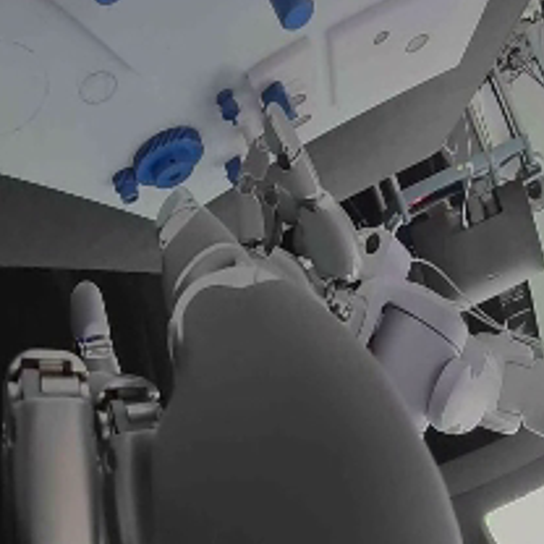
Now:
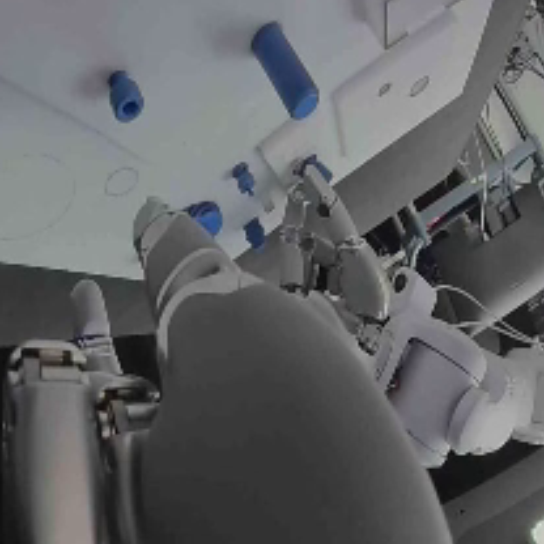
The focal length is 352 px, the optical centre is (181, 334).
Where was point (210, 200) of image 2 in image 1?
[192, 125]
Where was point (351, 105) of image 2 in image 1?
[346, 49]
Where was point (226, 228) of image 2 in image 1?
[206, 162]
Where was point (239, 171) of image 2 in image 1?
[223, 98]
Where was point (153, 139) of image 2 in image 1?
[134, 40]
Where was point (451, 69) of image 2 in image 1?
[451, 34]
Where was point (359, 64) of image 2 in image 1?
[358, 4]
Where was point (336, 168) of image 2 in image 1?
[321, 116]
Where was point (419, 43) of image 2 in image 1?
out of view
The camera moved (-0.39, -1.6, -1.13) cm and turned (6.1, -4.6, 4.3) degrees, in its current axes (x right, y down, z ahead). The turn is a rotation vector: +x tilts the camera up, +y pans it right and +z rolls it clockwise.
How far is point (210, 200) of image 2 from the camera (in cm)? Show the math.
Same point in image 1: (192, 125)
Lens distortion: too large to triangulate
Depth: about 28.2 cm
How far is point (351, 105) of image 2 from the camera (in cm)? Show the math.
Same point in image 1: (346, 49)
Lens distortion: too large to triangulate
Depth: about 22.8 cm
